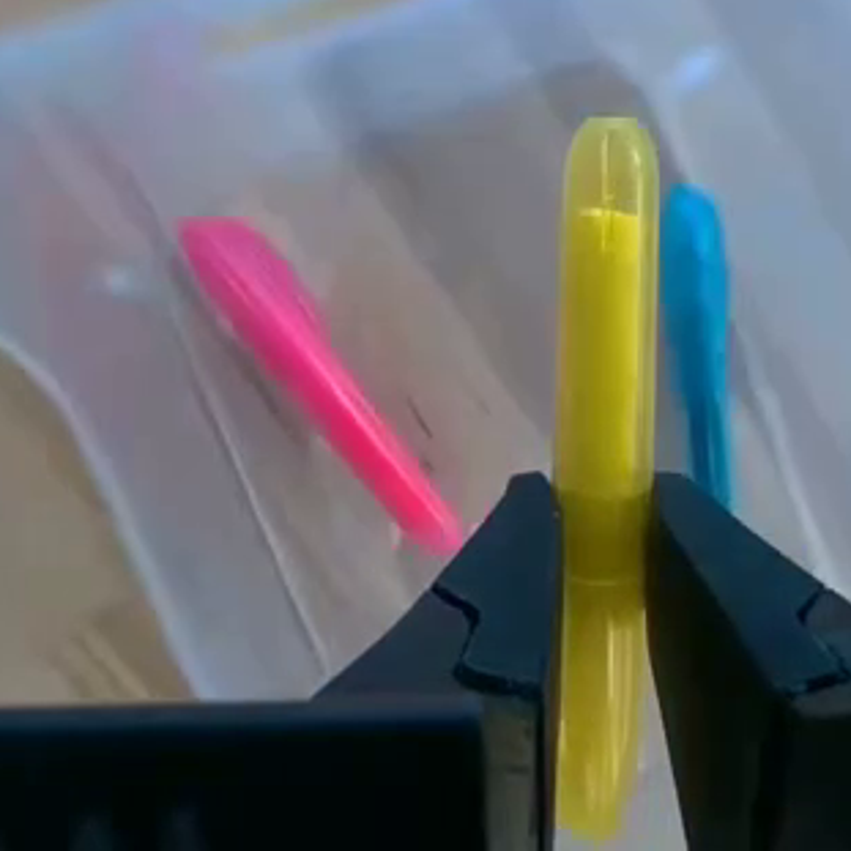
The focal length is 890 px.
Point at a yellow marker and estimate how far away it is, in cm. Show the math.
Location: (606, 376)
Opposite edges: (553, 476), (648, 480)
Size in the image = √((648 − 553)² + (480 − 476)²) = 95 px
Real size ≈ 1.1 cm
Depth = focal length × real size ÷ size in the image = 890 × 1.1 ÷ 95 = 10.3 cm
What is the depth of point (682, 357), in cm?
19.7
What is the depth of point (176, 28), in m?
0.184
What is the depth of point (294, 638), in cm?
19.8
